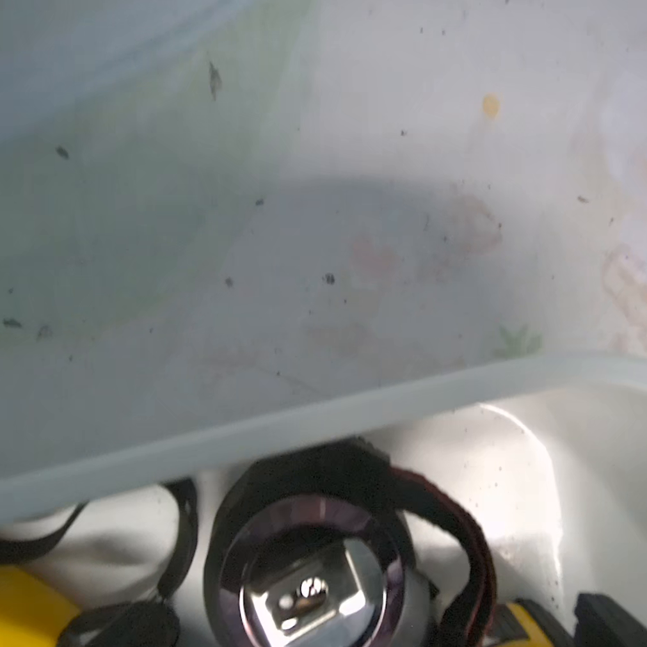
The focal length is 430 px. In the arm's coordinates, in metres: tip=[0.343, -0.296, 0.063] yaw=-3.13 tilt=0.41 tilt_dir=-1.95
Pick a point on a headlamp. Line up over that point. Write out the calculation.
Headlamp: at (313, 601)
Where the gripper would land: (362, 578)
Gap right in the picture: about -0.012 m
Gap up in the picture: about -0.005 m
Picture right, in the arm's axes = (cos(yaw), sin(yaw)) = (cos(-3.13), sin(-3.13)) = (-1.000, -0.012)
Picture up, in the arm's axes = (-sin(yaw), cos(yaw)) = (0.012, -1.000)
Move = gap right * picture right + gap up * picture up = -0.012 * (-1.000, -0.012) + (-0.005) * (0.012, -1.000) = (0.012, 0.005) m
New position = tip + move = (0.343, -0.296) + (0.012, 0.005) = (0.355, -0.291) m
Distance to move = sqrt(0.012^2 + 0.005^2) = 0.013 m
Lined up already (within 0.02 m)? 0.013 < 0.02, so yes
